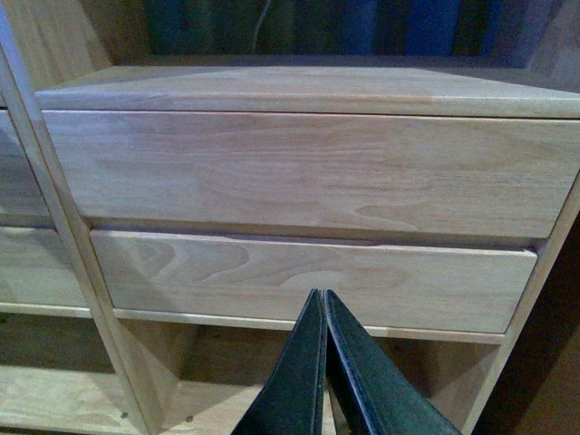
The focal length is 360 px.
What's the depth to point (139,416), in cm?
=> 68.7 cm
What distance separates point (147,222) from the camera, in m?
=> 0.445 m
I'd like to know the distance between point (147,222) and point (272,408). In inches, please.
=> 16.7 in
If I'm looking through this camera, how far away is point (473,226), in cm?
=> 39.2 cm
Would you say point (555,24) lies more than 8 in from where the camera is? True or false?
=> true
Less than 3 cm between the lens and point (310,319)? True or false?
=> false
